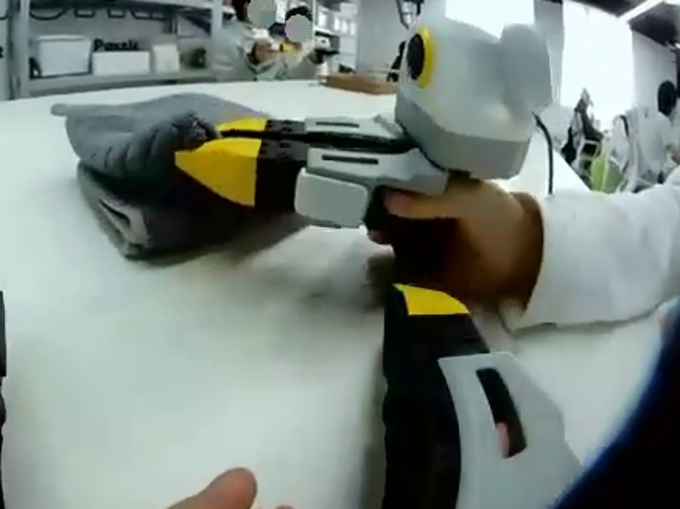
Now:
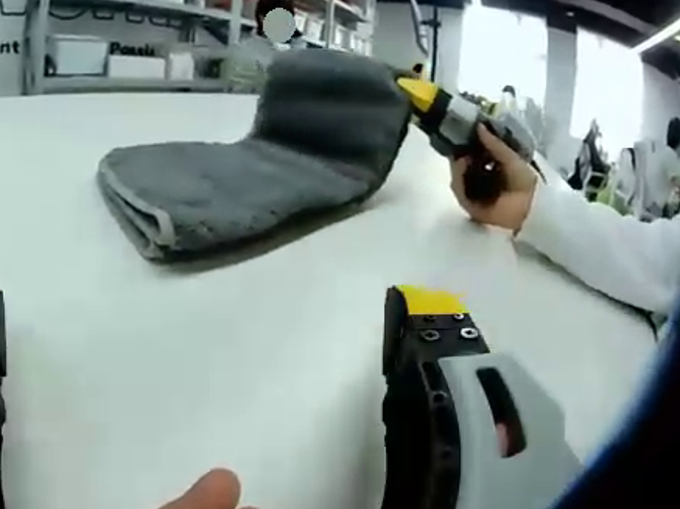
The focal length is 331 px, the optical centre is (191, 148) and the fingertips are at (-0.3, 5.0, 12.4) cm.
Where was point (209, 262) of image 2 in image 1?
[188, 258]
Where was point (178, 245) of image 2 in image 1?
[150, 243]
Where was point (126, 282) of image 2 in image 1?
[108, 281]
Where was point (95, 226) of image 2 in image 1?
[78, 228]
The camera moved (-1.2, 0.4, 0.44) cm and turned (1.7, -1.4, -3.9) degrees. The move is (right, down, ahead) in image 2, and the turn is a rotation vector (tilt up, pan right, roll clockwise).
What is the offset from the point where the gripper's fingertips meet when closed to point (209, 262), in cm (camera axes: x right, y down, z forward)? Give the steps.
Match in image 1: (188, 258)
Lens distortion: small
Without the rotation = (188, 258) rotated by (-1.7, 1.4, 3.9) degrees = (188, 269)
Disparity in x = 188 - 209 = -21 px
Pixels from centre = 188 - 191 = -3 px
Depth = (focal length * move right - pixels from centre * move ahead) / disparity = (331 * (-1.2) - (-3) * 0.44) / (-21) = (-397.2 - (-1.32)) / (-21) = -395.88 / (-21) = 18.9 cm
Right of the camera ~ 1.0 cm
Down from the camera ~ 6.8 cm
From the fingertips = (right, down, depth) - fingertips = (1.0, 6.8, 18.9) - (-0.3, 5.0, 12.4) = (1.3, 1.8, 6.5) cm
Would closing now pinch that exact spot? no
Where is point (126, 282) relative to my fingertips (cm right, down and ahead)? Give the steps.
Match in image 1: (108, 281)
Lens distortion: too large to triangulate
Depth ~ 16.1 cm
Right of the camera ~ -3.4 cm
Down from the camera ~ 7.0 cm
From the fingertips = (right, down, depth) - fingertips = (-3.4, 7.0, 16.1) - (-0.3, 5.0, 12.4) = (-3.1, 2.0, 3.7) cm
Would closing now pinch that exact spot? no
